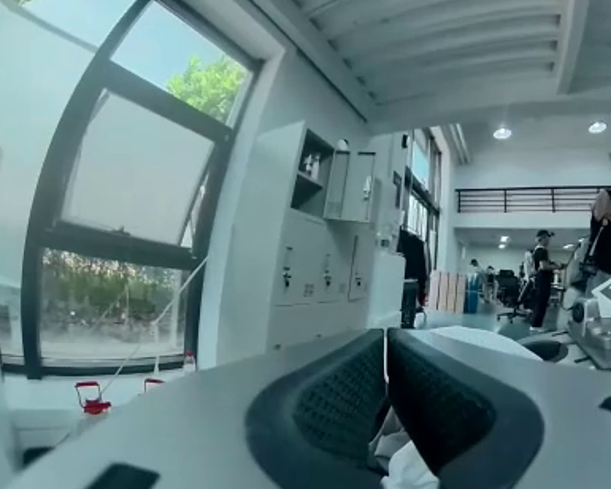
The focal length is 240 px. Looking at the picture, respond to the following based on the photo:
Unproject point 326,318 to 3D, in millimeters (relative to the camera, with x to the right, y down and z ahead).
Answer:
(112, 449, 1468)

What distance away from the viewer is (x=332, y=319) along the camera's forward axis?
1.519 meters

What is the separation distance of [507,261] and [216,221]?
17.250ft

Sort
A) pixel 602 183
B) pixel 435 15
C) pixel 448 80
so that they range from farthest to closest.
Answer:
pixel 602 183 > pixel 448 80 > pixel 435 15

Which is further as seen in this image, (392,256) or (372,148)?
(372,148)

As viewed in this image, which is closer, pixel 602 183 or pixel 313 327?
pixel 313 327

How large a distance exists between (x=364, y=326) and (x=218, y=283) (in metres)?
1.092

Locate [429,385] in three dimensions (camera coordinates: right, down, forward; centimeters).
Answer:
(4.0, 5.1, 7.2)

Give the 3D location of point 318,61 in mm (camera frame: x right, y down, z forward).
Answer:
(13, -1596, 1796)

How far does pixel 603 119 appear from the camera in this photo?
1781mm

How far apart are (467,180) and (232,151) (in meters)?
4.613

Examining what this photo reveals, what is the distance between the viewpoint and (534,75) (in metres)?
1.218

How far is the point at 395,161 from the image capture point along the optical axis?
10.902 ft

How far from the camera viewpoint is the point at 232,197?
157.3 cm

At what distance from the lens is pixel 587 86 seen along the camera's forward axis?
34.27 inches

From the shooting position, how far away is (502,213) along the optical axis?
363.2 centimetres

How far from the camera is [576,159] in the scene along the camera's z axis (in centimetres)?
246.7

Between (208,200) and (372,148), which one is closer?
(208,200)

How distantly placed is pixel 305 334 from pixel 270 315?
11.51 inches

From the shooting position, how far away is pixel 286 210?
1182mm

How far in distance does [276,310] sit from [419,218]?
12.889 feet

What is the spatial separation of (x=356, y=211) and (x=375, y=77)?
178.5 cm

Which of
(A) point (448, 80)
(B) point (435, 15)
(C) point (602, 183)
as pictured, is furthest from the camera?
(C) point (602, 183)
